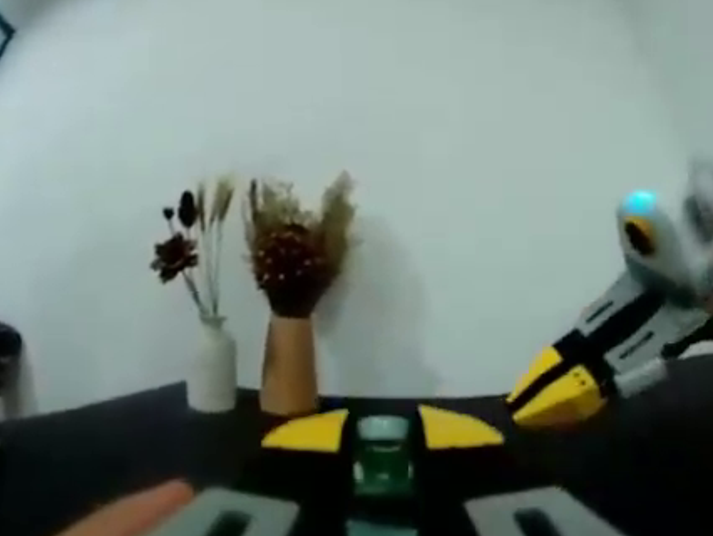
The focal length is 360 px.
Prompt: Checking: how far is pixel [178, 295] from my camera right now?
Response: ~645 mm

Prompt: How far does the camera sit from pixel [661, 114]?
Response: ~597 mm

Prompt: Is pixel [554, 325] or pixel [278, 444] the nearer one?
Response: pixel [278, 444]

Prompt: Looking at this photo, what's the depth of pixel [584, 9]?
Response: ~654 mm

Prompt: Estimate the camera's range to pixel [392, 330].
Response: ~602 mm

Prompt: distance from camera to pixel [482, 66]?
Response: ~651 mm

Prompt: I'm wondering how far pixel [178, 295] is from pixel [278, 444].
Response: ~654 mm

